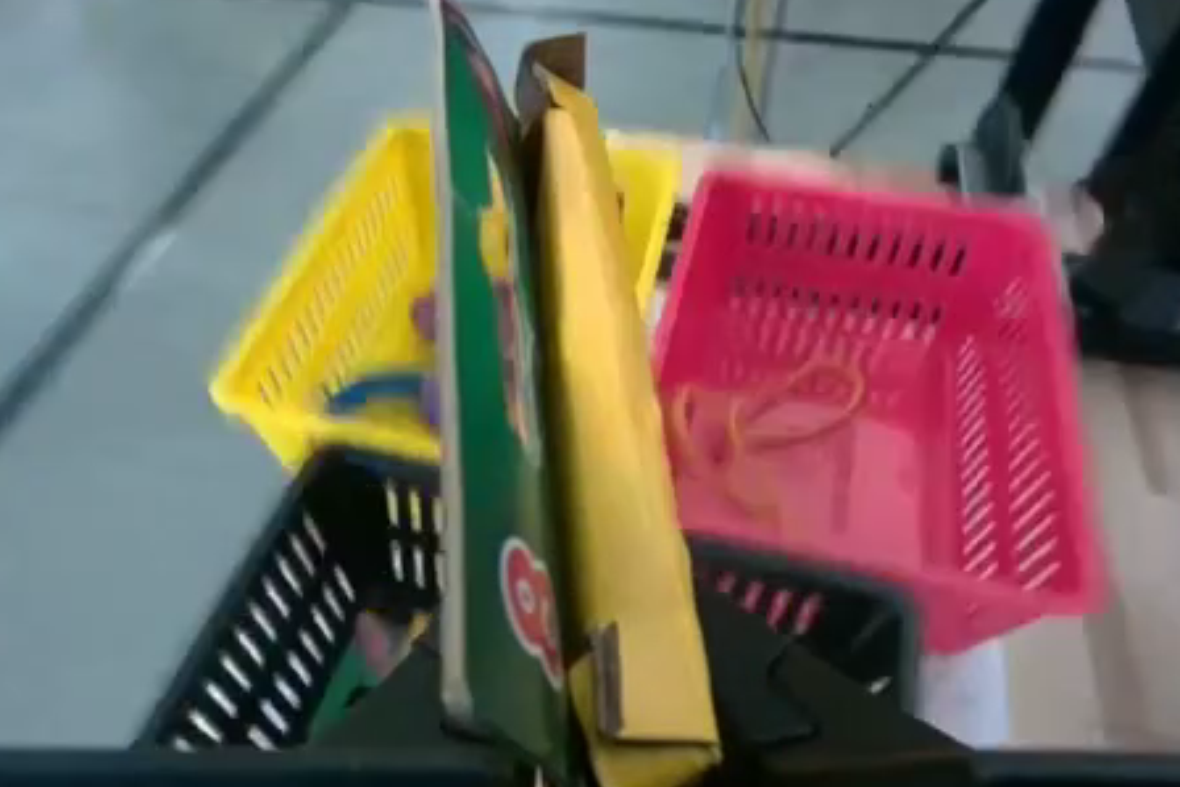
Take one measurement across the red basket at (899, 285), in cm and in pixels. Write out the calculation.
True size ≈ 12.9 cm
Opposite edges: (690, 431), (1072, 381)
Size in pixels = √((1072 - 690)² + (431 - 381)²) = 385 px
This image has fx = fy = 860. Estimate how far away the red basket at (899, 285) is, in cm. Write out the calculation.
Depth = focal length × true size / size in pixels = 860 × 12.9 / 385 = 28.8 cm
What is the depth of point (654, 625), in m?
0.07
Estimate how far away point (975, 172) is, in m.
0.57
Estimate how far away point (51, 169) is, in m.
1.77
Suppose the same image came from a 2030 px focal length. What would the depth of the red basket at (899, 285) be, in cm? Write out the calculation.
Depth = focal length × true size / size in pixels = 2030 × 12.9 / 385 = 68.0 cm
